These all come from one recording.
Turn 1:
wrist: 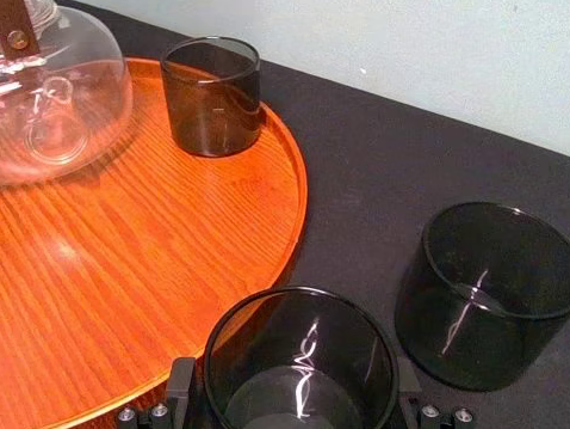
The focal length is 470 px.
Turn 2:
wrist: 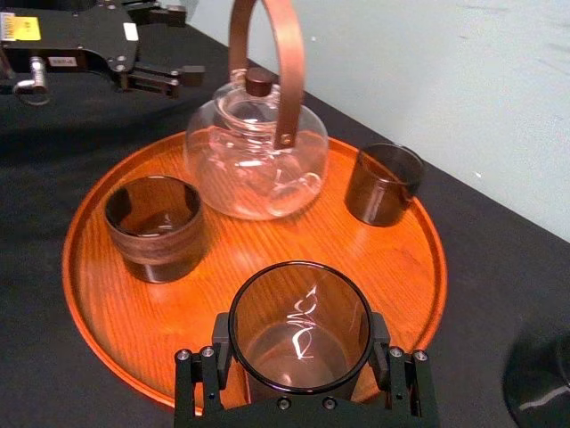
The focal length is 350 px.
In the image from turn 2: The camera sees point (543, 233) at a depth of 37.8 cm.
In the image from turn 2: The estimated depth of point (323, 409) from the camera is 12.1 cm.
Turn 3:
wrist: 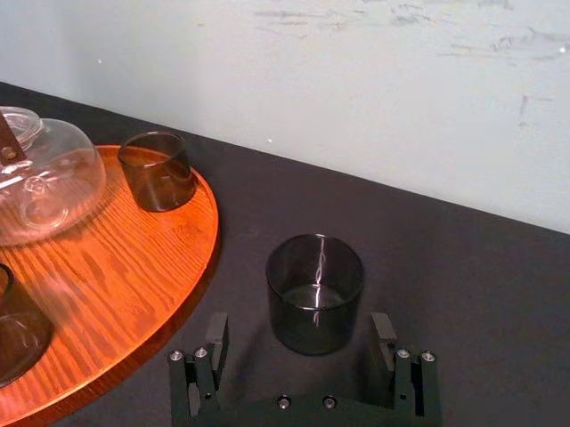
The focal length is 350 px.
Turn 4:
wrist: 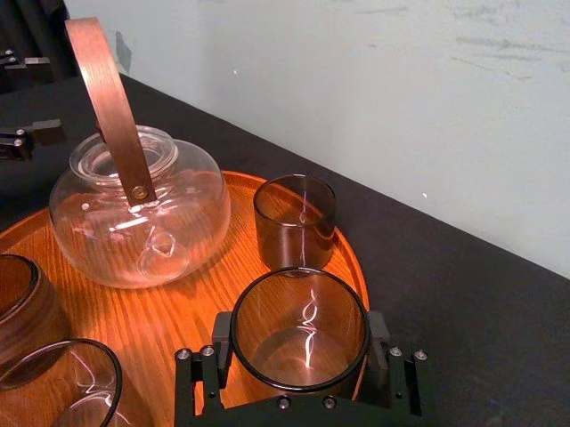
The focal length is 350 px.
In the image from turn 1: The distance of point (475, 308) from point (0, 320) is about 22.1 cm.
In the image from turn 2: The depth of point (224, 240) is 32.4 cm.
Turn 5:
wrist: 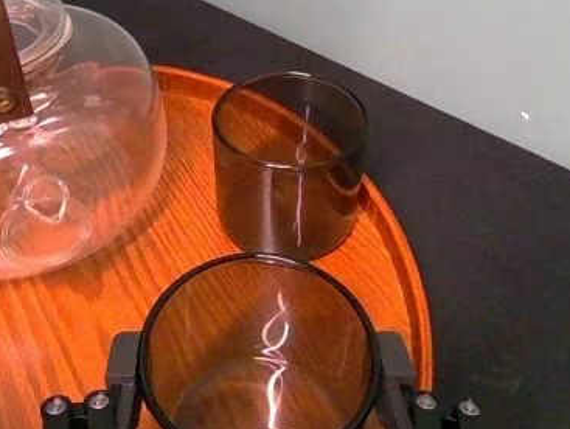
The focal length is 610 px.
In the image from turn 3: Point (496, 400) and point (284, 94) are 34.8 cm apart.
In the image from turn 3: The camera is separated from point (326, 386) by 23.1 cm.
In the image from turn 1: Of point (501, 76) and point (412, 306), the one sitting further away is point (501, 76).
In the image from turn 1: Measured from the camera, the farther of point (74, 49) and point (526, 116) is point (526, 116).
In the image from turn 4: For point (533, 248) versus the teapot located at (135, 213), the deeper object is point (533, 248).
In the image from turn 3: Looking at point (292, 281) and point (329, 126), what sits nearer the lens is point (292, 281).
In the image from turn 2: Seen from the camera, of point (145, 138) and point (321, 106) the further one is point (321, 106).
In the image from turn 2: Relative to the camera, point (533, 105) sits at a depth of 35.4 cm.
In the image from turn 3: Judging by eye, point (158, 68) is 48.1 cm from the camera.
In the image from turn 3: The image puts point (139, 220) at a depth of 36.0 cm.
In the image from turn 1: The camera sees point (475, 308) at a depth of 18.1 cm.
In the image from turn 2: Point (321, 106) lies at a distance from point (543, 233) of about 33.5 cm.
